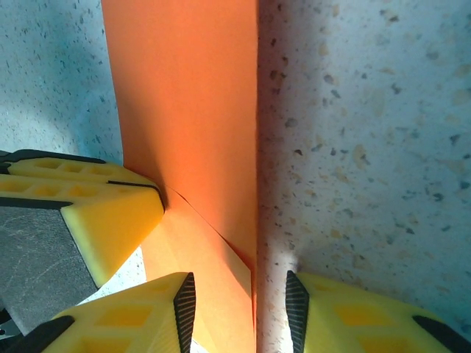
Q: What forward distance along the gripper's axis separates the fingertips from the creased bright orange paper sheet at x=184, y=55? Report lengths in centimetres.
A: 3.3 centimetres.
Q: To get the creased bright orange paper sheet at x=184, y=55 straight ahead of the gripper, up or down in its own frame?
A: Up.
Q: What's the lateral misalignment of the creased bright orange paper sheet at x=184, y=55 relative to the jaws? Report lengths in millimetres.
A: 19 millimetres to the left.
